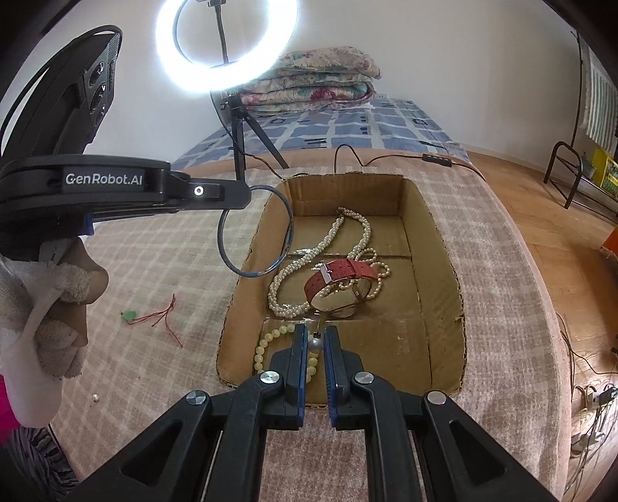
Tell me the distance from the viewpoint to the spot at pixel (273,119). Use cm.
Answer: approximately 89.2cm
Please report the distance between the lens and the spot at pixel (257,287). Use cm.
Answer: approximately 21.9cm
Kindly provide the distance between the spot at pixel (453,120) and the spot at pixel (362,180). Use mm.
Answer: approximately 1529mm
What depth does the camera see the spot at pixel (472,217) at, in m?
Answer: approximately 0.301m
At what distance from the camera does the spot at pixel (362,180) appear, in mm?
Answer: approximately 291mm
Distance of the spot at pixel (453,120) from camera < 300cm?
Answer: yes
